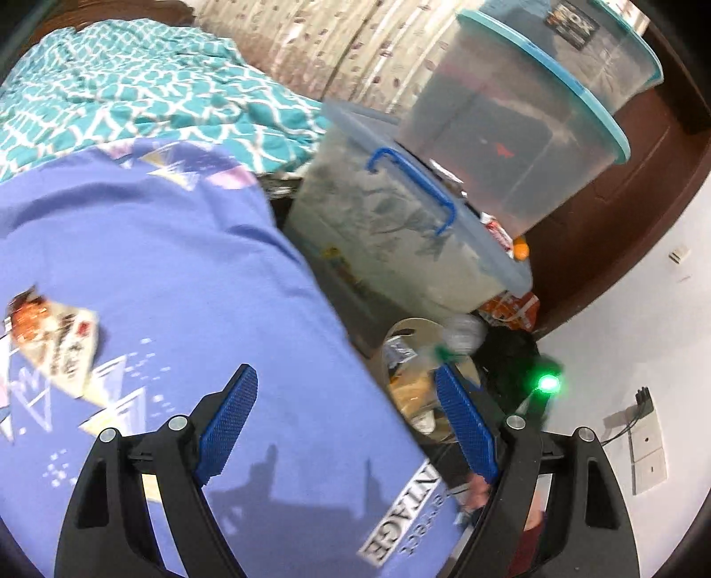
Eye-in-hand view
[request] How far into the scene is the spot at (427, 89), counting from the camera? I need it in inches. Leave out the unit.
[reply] 13.4
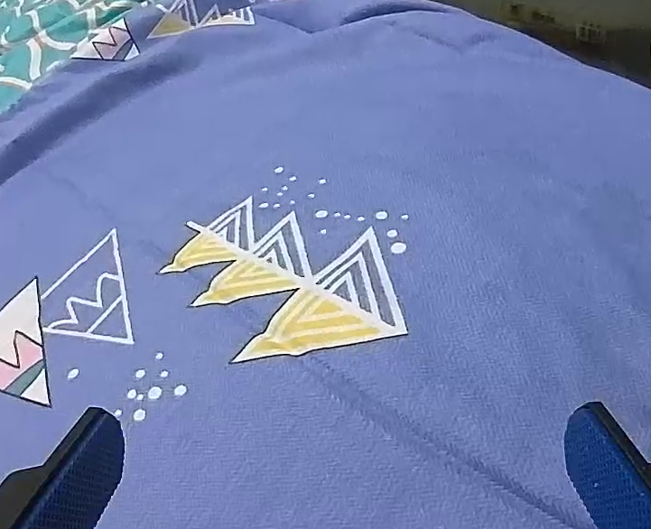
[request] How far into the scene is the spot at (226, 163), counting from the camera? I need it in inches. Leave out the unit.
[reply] 13.8
